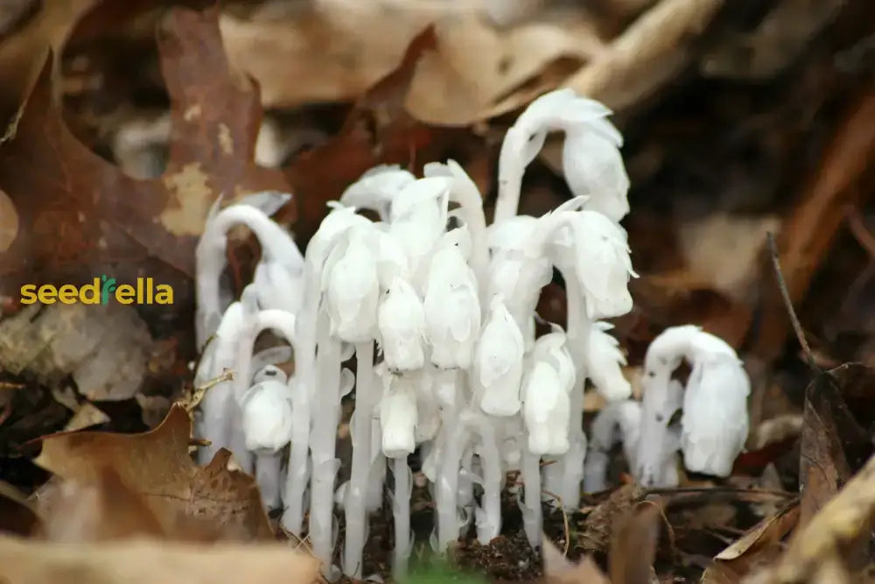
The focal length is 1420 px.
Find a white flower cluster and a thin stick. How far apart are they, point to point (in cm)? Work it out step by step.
White flower cluster: pixel (661, 405), depth ≈ 42.4 cm
Thin stick: pixel (790, 303), depth ≈ 43.5 cm
Difference across the image ≈ 5.1 cm
Depth difference = 43.5 - 42.4 = 1.1 cm
Distance = √(difference across the image² + depth difference²) = √(5.1² + 1.1²) = 5.2 cm
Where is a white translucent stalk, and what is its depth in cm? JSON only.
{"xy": [302, 399], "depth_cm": 38.5}
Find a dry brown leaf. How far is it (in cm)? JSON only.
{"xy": [164, 475], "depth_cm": 36.2}
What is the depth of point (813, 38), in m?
0.573
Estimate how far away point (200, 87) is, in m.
0.490
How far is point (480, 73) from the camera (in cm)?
57.1
